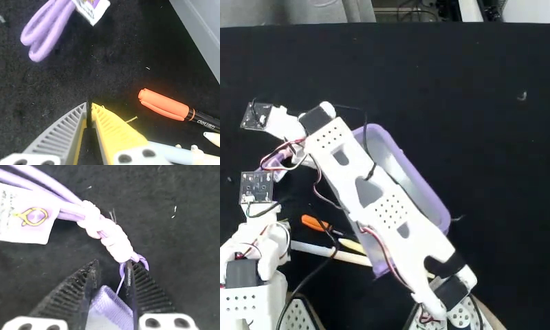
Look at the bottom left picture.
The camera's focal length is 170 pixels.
the spot at pixel (155, 169) camera range: 11.1 cm
the spot at pixel (6, 200) depth value: 9.2 cm
camera depth of the spot at pixel (150, 250): 12.8 cm
